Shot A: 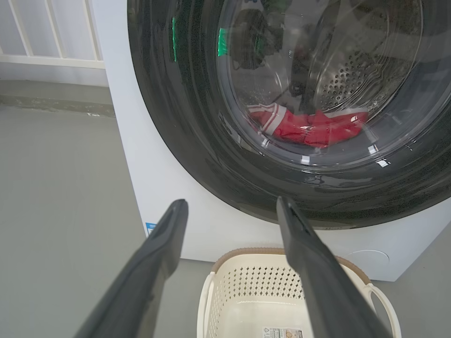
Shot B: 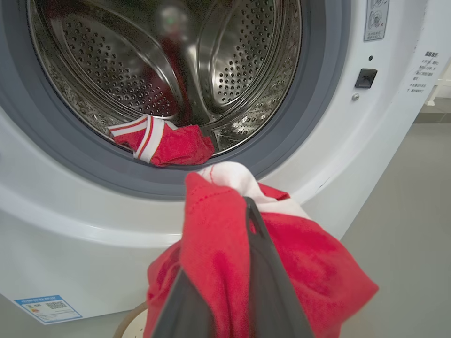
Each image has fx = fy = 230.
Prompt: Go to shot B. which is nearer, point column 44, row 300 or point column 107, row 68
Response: Point column 44, row 300 and point column 107, row 68 differ in depth, and the closer of them is point column 44, row 300.

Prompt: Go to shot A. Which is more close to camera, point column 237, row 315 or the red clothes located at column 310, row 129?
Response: Of the red clothes located at column 310, row 129 and point column 237, row 315, the one nearer the lens is the red clothes located at column 310, row 129.

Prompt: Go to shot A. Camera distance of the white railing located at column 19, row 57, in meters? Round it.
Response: Along the camera's viewing axis, the white railing located at column 19, row 57 is 0.98 m out.

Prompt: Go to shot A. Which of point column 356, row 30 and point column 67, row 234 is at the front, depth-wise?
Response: Of point column 356, row 30 and point column 67, row 234, the one in front from the camera's view is point column 356, row 30.

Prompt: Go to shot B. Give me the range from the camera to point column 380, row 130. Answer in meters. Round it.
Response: The camera depth at point column 380, row 130 is 0.28 m.

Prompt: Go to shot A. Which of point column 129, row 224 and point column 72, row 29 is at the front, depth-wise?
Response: Between point column 129, row 224 and point column 72, row 29, the lens is nearest to point column 129, row 224.

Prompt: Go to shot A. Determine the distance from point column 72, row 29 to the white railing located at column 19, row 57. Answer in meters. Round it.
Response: The distance separating point column 72, row 29 and the white railing located at column 19, row 57 is roughly 0.30 m.

